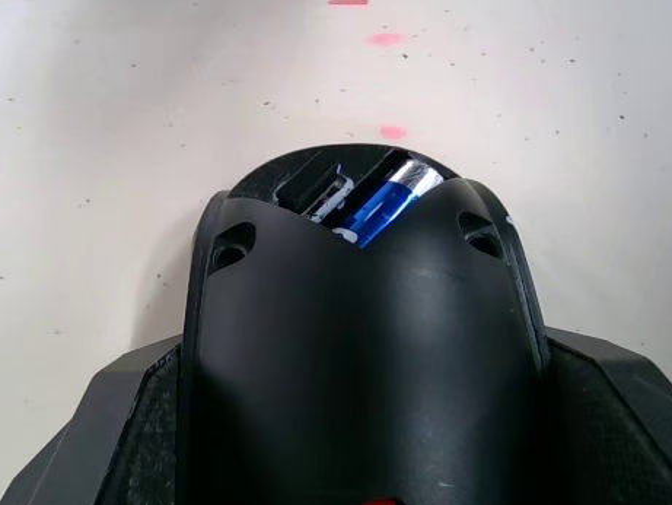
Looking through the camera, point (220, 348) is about 0.088 m away.
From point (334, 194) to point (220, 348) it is 0.036 m.
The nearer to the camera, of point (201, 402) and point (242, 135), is point (201, 402).
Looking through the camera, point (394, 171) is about 0.108 m away.
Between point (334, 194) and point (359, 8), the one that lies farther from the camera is point (359, 8).
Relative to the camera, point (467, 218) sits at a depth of 0.106 m.
